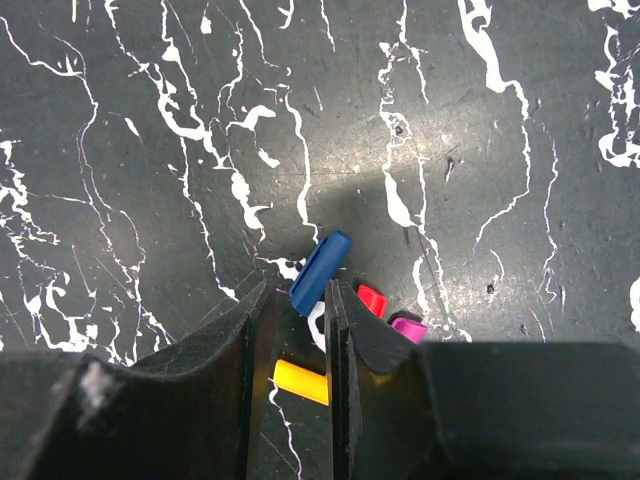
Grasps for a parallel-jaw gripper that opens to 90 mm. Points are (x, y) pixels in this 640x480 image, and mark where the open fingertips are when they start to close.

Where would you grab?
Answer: [[280, 324], [361, 213]]

